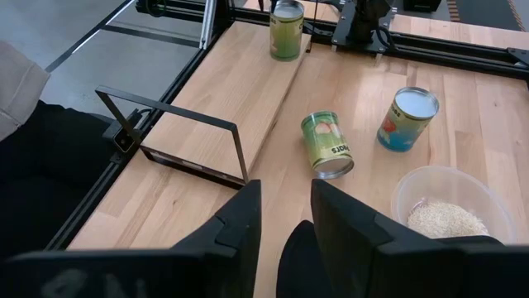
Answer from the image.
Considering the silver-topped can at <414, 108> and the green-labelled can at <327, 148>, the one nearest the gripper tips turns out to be the green-labelled can.
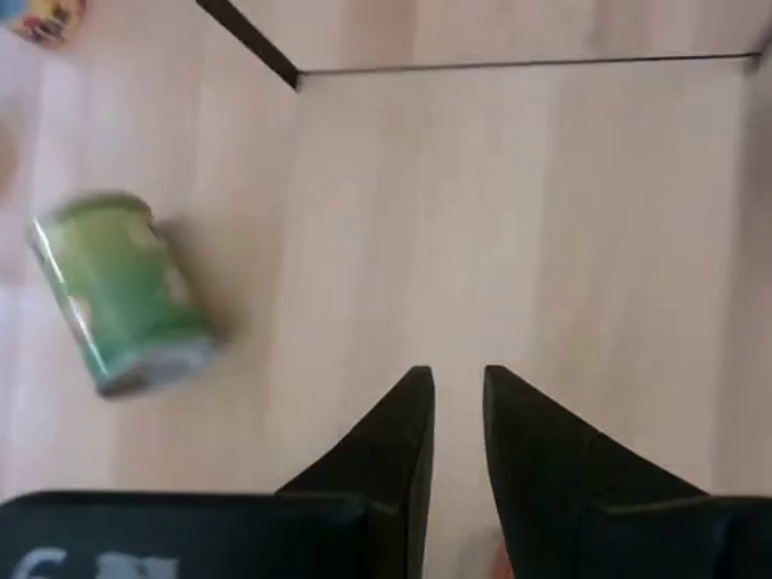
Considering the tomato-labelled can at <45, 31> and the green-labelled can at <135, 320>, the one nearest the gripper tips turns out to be the green-labelled can.
